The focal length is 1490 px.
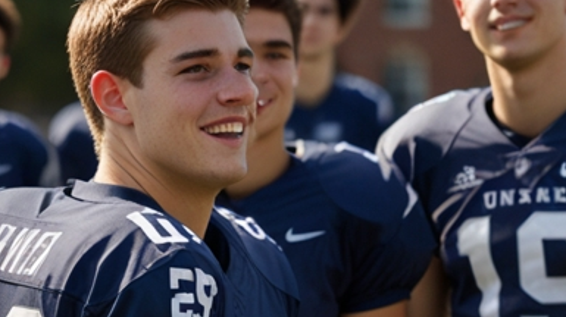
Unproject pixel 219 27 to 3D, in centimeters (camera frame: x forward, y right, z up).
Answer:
(253, -11, 22)

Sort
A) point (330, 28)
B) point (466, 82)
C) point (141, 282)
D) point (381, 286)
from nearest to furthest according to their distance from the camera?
point (141, 282), point (381, 286), point (330, 28), point (466, 82)

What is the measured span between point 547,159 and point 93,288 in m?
1.74

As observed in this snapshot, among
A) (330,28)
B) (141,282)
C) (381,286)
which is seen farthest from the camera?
(330,28)

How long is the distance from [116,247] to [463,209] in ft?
5.43

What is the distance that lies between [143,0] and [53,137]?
4.18 meters

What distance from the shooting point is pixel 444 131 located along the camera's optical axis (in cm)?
388

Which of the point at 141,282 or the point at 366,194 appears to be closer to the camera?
the point at 141,282

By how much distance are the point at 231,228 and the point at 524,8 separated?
1.26 meters

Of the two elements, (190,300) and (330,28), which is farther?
(330,28)

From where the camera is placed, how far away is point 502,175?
3.71 meters

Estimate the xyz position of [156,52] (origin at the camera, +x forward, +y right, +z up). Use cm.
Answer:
(250, -21, 18)

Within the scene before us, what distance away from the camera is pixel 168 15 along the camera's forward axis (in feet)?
8.18

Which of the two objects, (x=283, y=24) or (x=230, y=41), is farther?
(x=283, y=24)

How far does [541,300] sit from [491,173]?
0.34m

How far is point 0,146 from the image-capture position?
20.7 ft

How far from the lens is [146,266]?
2191mm

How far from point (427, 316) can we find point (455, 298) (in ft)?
0.54

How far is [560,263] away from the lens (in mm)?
3588

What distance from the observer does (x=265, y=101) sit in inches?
148

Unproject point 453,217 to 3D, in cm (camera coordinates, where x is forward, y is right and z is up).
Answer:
(376, 43, -15)

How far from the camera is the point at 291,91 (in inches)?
152

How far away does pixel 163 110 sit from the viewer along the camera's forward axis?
249cm
